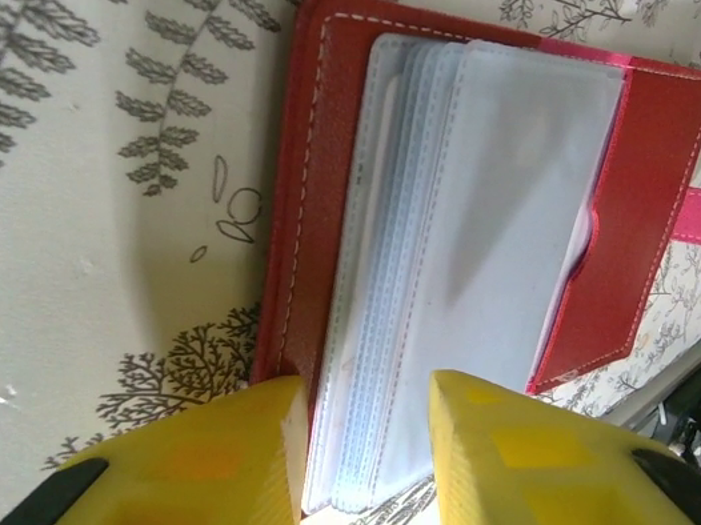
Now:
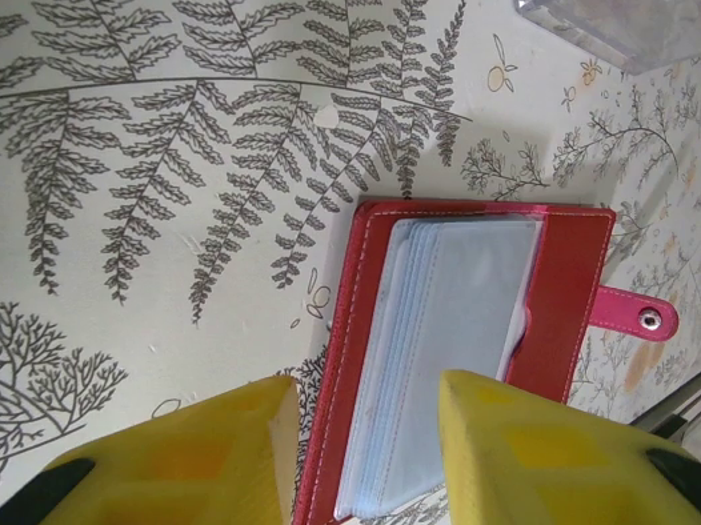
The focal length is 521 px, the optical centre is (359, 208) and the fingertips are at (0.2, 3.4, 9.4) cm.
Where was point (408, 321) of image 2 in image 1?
[408, 219]
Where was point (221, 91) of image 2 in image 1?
out of view
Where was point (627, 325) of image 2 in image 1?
out of view
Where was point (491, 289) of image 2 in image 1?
[547, 172]
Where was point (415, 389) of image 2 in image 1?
[422, 328]
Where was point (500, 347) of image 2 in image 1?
[557, 263]
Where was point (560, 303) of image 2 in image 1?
[638, 205]
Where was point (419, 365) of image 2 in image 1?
[428, 289]
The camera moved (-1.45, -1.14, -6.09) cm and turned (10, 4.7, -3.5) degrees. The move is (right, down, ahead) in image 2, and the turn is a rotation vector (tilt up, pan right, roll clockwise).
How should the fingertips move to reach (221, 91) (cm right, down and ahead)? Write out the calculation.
In image 1: out of view, so can't triangulate
Depth ≈ 10.4 cm
Right of the camera = (x - centre x) * depth / focal length = (221 - 359) * 10.4 / 521 = -2.8 cm
Down from the camera = (y - centre y) * depth / focal length = (91 - 208) * 10.4 / 521 = -2.3 cm
From the fingertips = (right, down, depth) - fingertips = (-2.8, -2.3, 10.4) - (0.2, 3.4, 9.4) = (-3.0, -5.7, 1.0) cm
Would closing now pinch that exact spot? no
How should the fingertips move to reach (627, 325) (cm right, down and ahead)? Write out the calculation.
In image 1: out of view, so can't triangulate
Depth ≈ 25.4 cm
Right of the camera ≈ 13.2 cm
Down from the camera ≈ 5.8 cm
From the fingertips = (right, down, depth) - fingertips = (13.2, 5.8, 25.4) - (0.2, 3.4, 9.4) = (13.0, 2.4, 16.0) cm
Would closing now pinch that exact spot? no
